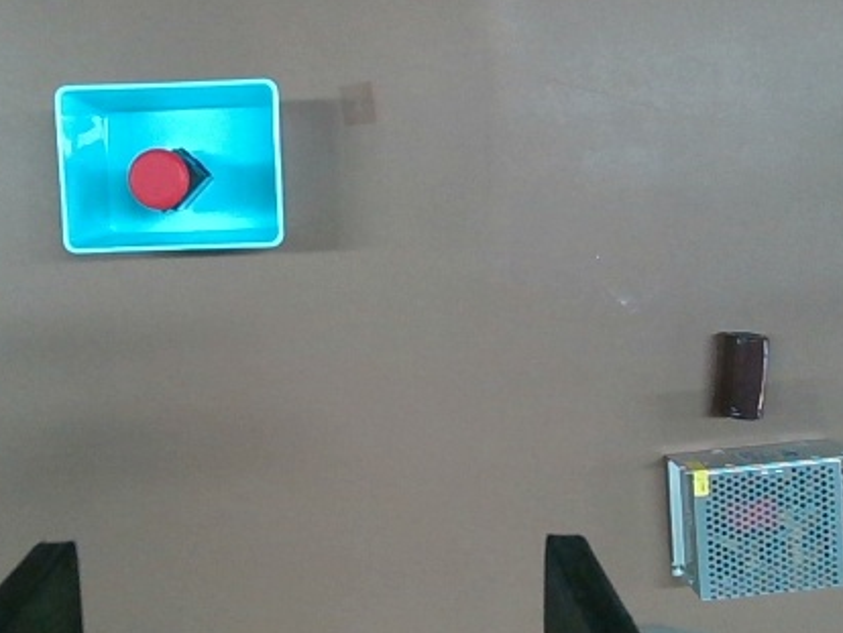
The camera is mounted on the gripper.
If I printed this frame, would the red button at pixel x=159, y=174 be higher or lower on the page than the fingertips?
higher

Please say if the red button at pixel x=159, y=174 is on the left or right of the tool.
left

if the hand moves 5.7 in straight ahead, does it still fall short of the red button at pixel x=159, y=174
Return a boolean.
true

